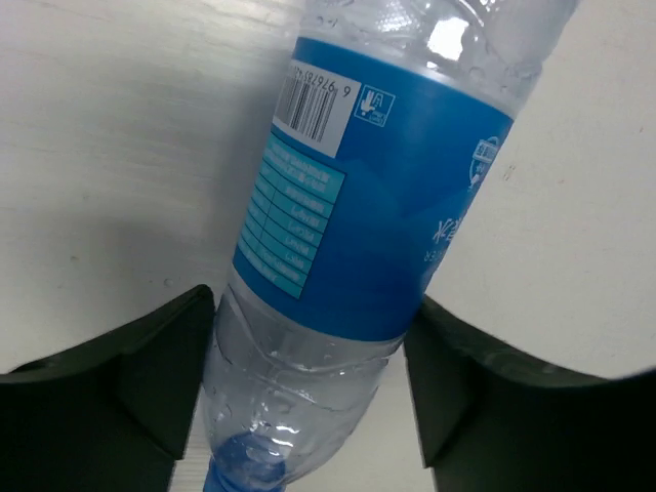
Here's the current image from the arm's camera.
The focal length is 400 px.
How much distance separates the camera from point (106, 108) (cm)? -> 12.9 centimetres
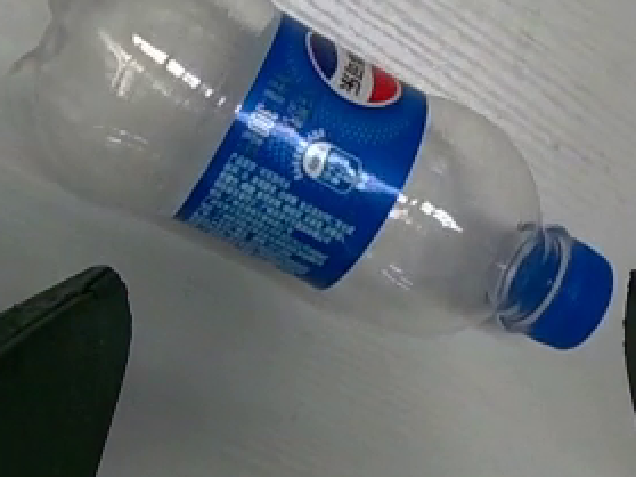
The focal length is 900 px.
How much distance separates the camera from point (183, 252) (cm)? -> 25.7 centimetres
